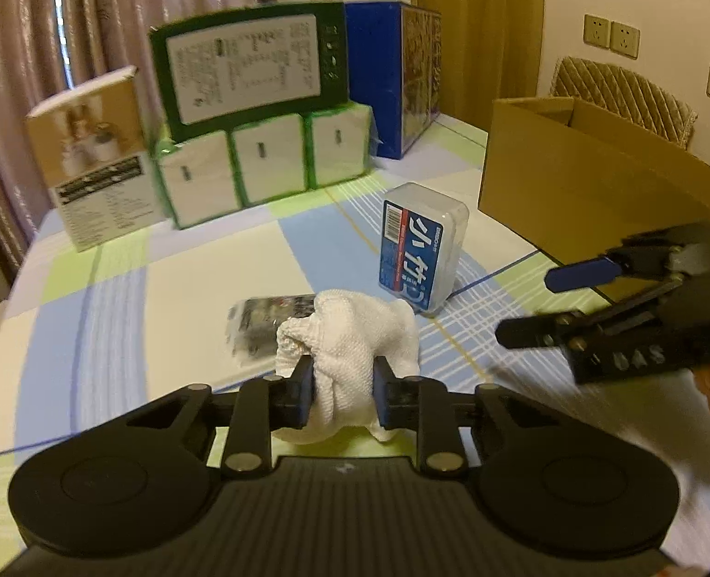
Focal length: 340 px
How far is the blue label seen at (421, 247) from me, looking through this camera, in cm?
~22.6 centimetres
How far is the flat plastic packet seen at (266, 318) from me, looking through this camera, in cm?
~22.9 centimetres
How far is the crumpled white cloth seen at (354, 338) from me, looking through this camera, in cm?
~13.9 centimetres
How far is pixel (286, 118) from me, looking through this camera, in cm?
~33.2 centimetres
How far is the open brown cardboard box seen at (585, 180) from me, looking through this camera, in cm?
~23.8 centimetres
